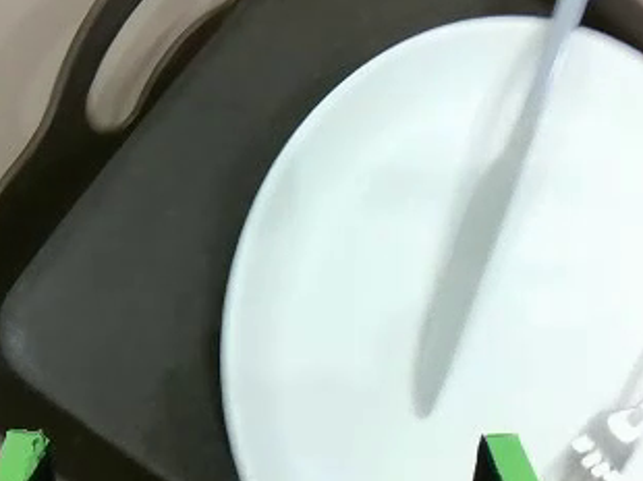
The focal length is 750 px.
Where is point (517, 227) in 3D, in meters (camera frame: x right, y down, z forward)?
(0.078, -0.005, 0.290)

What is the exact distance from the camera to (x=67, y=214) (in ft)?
0.83

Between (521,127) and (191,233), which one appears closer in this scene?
(191,233)

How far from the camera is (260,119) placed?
274 mm

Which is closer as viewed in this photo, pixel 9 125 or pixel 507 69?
pixel 9 125

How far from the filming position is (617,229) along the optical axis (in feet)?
0.99

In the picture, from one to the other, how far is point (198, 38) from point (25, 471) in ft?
0.64

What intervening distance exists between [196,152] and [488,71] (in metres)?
0.12

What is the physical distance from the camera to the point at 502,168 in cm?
29.4

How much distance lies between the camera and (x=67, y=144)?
25.1 cm

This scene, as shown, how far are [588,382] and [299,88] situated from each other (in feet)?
0.54

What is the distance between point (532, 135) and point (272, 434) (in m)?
0.16

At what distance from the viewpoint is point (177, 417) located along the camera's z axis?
9.91 inches

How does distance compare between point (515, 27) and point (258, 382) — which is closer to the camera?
point (258, 382)

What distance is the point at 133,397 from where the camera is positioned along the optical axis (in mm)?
249

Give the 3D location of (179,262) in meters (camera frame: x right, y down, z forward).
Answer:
(-0.050, 0.008, 0.260)

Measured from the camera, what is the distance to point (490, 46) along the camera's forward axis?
11.26 inches

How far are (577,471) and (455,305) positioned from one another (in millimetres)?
88

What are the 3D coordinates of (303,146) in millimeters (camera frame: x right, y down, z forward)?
(-6, -32, 255)

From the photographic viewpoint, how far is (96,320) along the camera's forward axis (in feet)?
0.82

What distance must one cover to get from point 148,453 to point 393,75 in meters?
0.16
